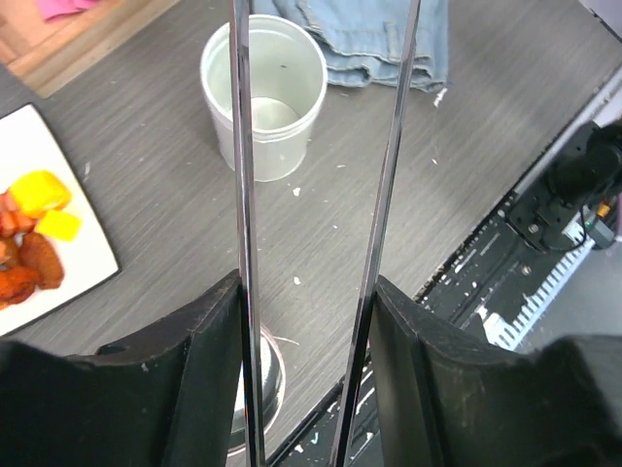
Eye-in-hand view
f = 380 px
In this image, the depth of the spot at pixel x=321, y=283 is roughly 45 centimeters.
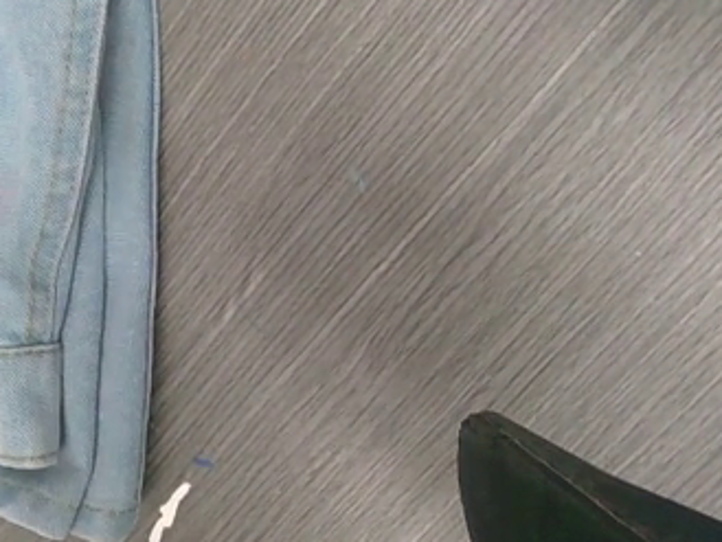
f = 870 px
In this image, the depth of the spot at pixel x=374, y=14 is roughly 27 centimeters.
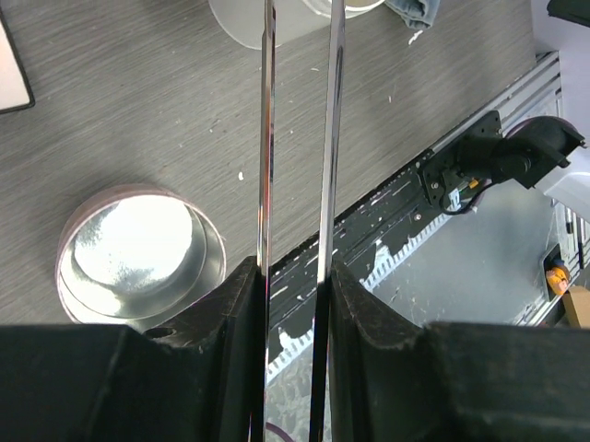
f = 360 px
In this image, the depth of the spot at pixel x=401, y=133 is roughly 51 centimeters.
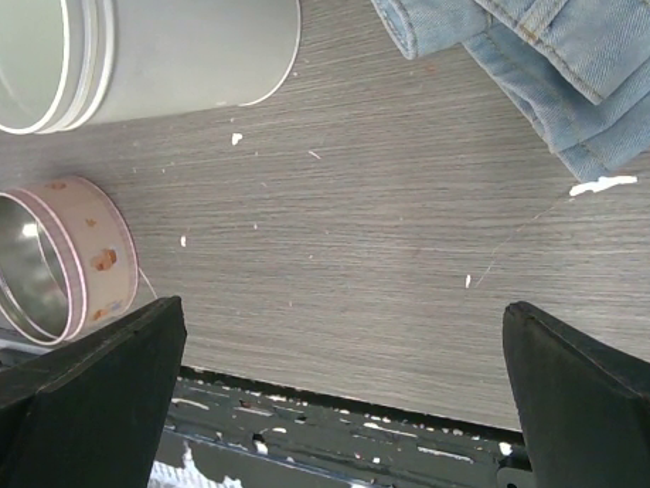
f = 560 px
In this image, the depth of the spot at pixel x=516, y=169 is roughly 29 centimeters.
